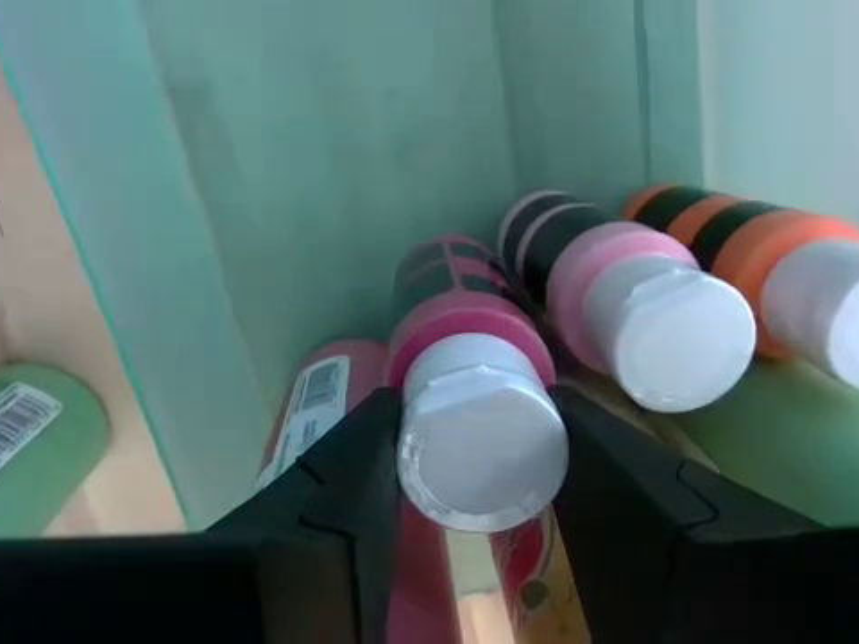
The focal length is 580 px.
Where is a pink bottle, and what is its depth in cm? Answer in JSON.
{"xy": [621, 306], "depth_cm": 10.8}
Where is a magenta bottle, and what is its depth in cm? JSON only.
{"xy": [460, 387], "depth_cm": 8.7}
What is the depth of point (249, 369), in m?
0.207
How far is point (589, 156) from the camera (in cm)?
19.3
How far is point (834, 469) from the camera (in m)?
0.104
